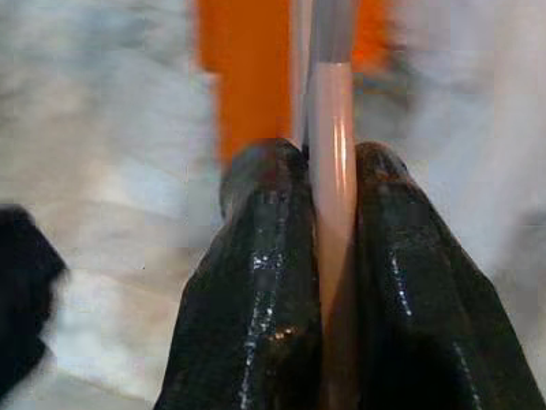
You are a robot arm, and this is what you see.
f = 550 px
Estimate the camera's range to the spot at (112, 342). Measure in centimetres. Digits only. 80.9
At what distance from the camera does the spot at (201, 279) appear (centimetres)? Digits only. 6.5
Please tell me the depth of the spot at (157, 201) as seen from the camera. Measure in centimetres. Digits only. 92.5
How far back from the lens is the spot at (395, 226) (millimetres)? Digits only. 68
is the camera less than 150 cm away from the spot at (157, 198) Yes
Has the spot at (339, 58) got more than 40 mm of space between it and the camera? Yes
